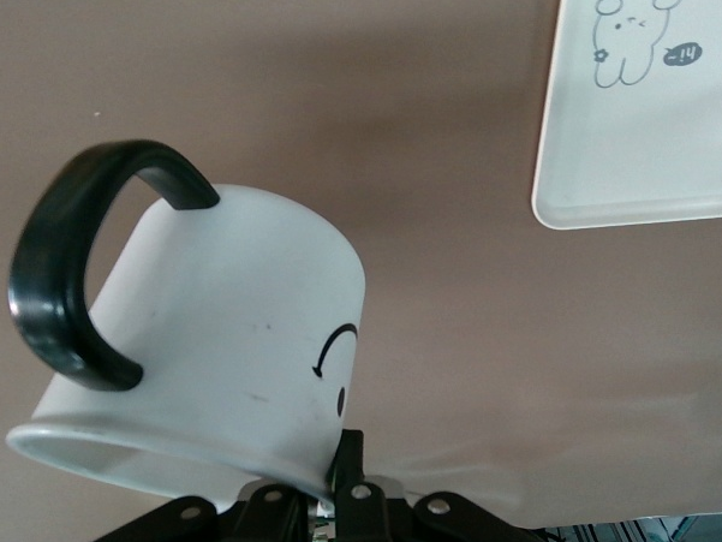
camera to point [383, 508] distance pls
A rough figure will do. Say it as you would aloud.
eleven centimetres

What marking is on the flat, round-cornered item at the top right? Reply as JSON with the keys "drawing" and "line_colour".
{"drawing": "cartoon animal", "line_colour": "grey"}

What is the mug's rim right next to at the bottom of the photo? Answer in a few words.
The black gripper

How much distance separates the camera from the white smiley cup near [224, 338]? A rough figure will do. Say it as you would aloud.
twelve centimetres

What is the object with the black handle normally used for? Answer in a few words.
Holding drinks

